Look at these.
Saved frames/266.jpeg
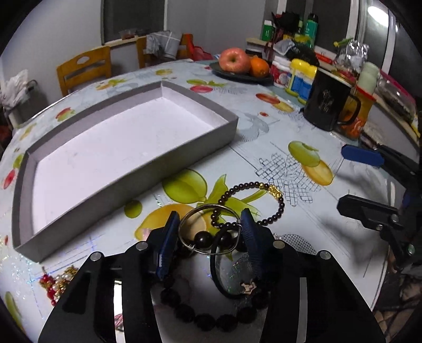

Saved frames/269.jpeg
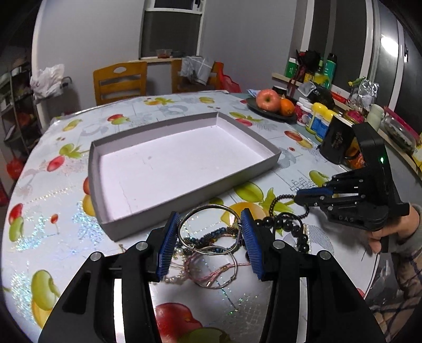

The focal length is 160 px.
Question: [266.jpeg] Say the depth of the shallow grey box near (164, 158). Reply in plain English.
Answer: I'd say 13.7cm.

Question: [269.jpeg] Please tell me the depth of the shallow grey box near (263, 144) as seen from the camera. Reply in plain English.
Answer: Approximately 30.0cm.

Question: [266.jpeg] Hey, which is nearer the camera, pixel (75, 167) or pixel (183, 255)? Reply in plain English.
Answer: Pixel (183, 255), it seems.

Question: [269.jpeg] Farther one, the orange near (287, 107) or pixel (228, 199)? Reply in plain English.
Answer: It's the orange near (287, 107).

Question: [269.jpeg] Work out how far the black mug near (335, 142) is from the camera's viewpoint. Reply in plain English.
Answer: About 32.4cm.

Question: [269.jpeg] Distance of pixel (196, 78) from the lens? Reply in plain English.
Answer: Approximately 110.2cm.

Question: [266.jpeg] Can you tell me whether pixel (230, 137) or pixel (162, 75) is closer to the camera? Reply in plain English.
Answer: Pixel (230, 137).

